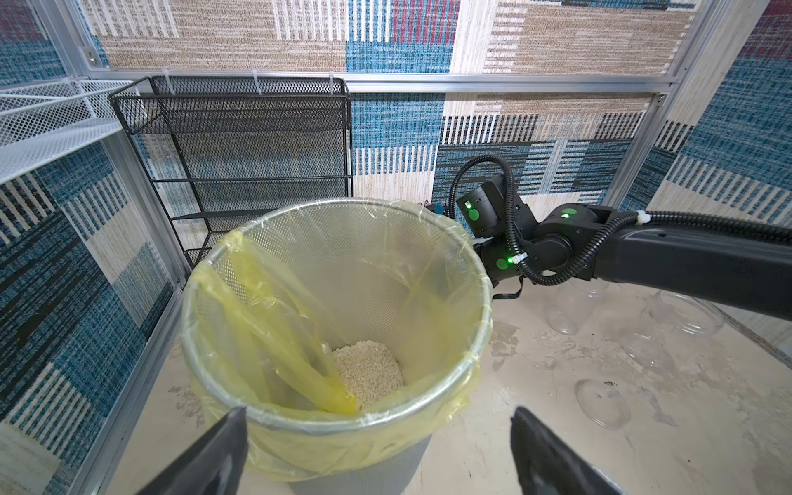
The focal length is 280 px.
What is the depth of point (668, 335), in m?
0.523
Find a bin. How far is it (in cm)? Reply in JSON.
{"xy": [339, 272], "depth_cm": 38.9}
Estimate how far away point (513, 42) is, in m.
0.567
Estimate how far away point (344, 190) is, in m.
0.654
